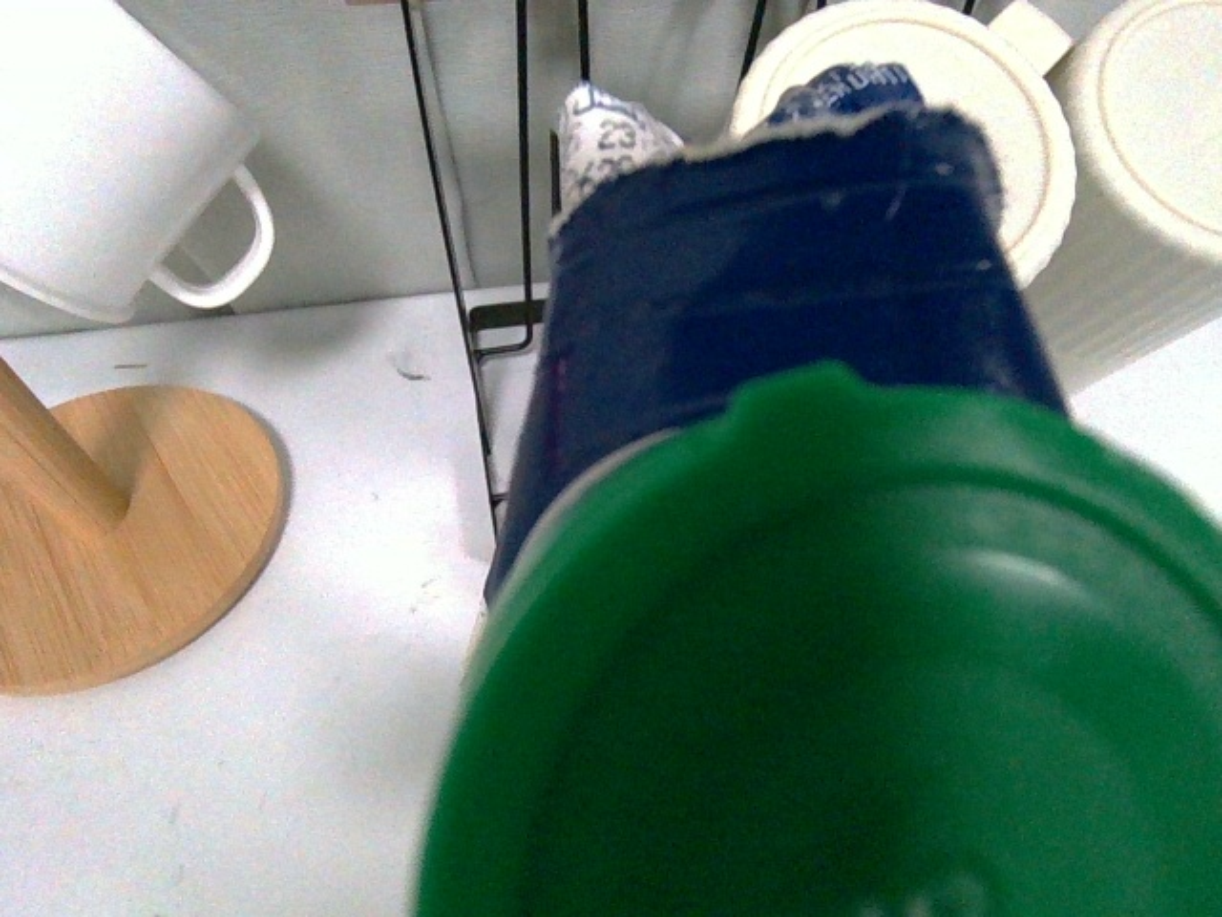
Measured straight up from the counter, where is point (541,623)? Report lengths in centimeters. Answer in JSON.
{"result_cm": 18.2}
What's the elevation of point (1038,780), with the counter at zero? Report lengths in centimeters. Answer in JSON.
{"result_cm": 18.0}
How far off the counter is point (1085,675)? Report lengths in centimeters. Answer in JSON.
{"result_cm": 18.2}
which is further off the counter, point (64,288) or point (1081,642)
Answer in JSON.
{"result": "point (1081,642)"}
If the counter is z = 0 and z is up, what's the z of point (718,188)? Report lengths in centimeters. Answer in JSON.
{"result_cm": 19.0}
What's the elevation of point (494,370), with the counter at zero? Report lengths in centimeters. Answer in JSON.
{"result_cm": 0.0}
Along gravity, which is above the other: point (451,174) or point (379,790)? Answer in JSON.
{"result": "point (451,174)"}
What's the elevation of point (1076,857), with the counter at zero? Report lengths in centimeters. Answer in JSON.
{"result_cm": 17.7}
